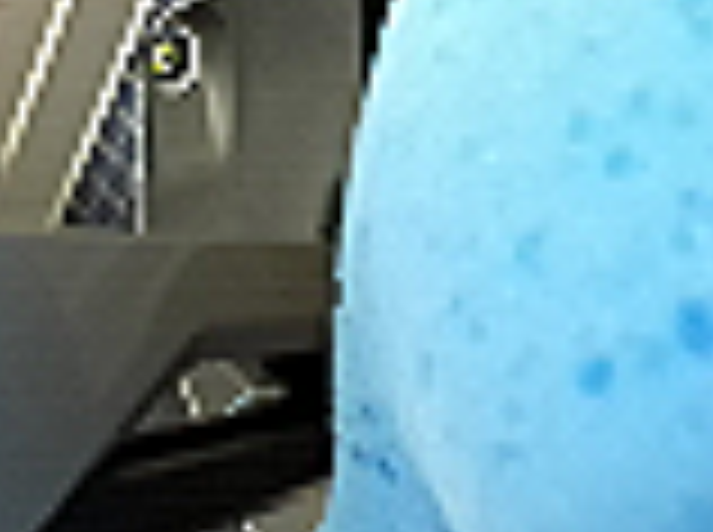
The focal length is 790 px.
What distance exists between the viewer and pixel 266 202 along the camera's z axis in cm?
58.3

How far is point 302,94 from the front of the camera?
0.57 m

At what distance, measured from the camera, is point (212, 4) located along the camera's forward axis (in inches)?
24.88

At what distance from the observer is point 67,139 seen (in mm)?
1069

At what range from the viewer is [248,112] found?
1.986ft

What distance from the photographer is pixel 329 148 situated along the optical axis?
550mm

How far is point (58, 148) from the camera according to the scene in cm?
107.0

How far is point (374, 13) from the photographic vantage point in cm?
55.2
